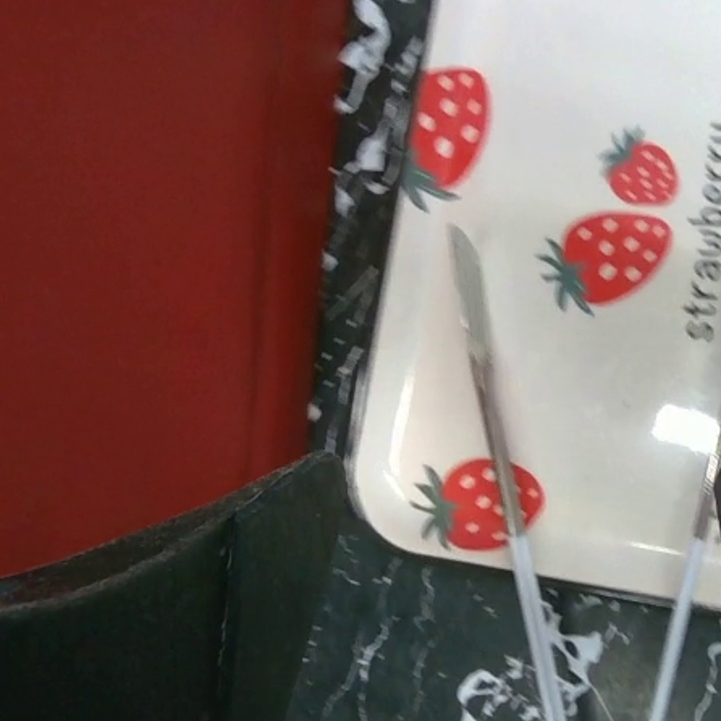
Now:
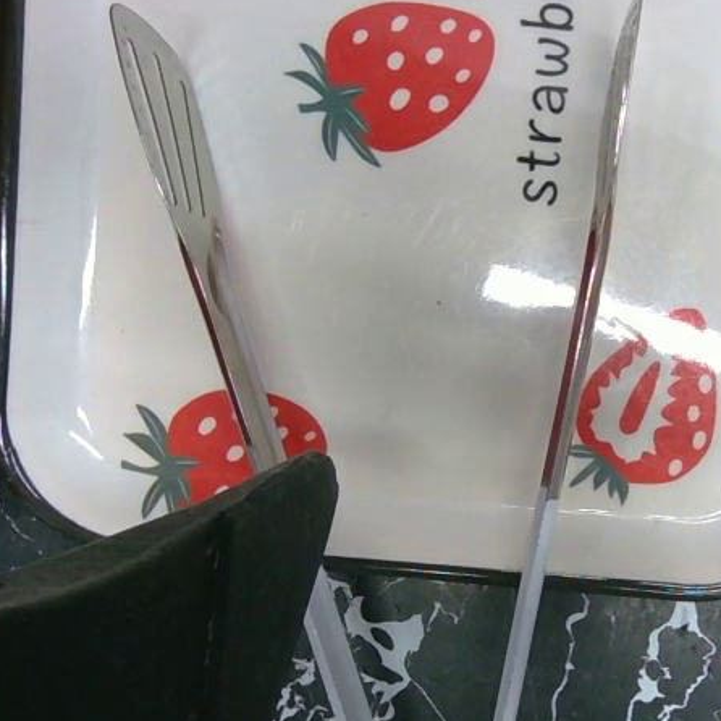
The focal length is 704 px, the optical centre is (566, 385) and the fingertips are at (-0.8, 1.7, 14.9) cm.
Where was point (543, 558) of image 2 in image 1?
[692, 590]
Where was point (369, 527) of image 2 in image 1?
[568, 558]
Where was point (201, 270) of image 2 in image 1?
[480, 377]
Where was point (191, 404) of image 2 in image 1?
[460, 467]
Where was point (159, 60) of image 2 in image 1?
[466, 251]
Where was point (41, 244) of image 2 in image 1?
[386, 360]
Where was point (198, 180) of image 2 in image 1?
[481, 320]
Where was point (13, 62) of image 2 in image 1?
[385, 255]
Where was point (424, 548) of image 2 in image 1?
[605, 576]
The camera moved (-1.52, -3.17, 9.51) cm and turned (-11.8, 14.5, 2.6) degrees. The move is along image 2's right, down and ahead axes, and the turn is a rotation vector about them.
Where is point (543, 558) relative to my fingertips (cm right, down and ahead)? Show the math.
In image 1: (692, 590)
Lens distortion: small
Without the rotation = (692, 590) rotated by (11.8, -14.5, -2.6) degrees = (516, 436)
Disparity in y = 436 - 558 = -122 px
Pixels from centre = 436 - 385 = 51 px
Depth = (focal length * move down - pixels from centre * move ahead) / disparity = (704 * (-3.17) - 51 * 9.51) / (-122) = (-2231.68 - 485.01) / (-122) = -2716.69 / (-122) = 22.3 cm
Right of the camera = (x - centre x) * depth / focal length = (543 - 566) * 22.3 / 704 = -0.7 cm
Down from the camera = (y - centre y) * depth / focal length = (558 - 385) * 22.3 / 704 = 5.5 cm
Offset = (right, down, depth) - fingertips = (-0.7, 5.5, 22.3) - (-0.8, 1.7, 14.9) = (0.1, 3.8, 7.4) cm
Between the fingers? no
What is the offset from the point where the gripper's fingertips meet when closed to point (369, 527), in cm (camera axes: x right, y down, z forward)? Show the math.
In image 1: (568, 558)
Lens distortion: small
Without the rotation = (568, 558) rotated by (11.8, -14.5, -2.6) degrees = (393, 416)
Disparity in y = 416 - 527 = -111 px
Pixels from centre = 416 - 385 = 31 px
Depth = (focal length * move down - pixels from centre * move ahead) / disparity = (704 * (-3.17) - 31 * 9.51) / (-111) = (-2231.68 - 294.81) / (-111) = -2526.49 / (-111) = 22.8 cm
Right of the camera = (x - centre x) * depth / focal length = (369 - 566) * 22.8 / 704 = -6.4 cm
Down from the camera = (y - centre y) * depth / focal length = (527 - 385) * 22.8 / 704 = 4.6 cm
Offset = (right, down, depth) - fingertips = (-6.4, 4.6, 22.8) - (-0.8, 1.7, 14.9) = (-5.6, 2.9, 7.9) cm
Between the fingers? no
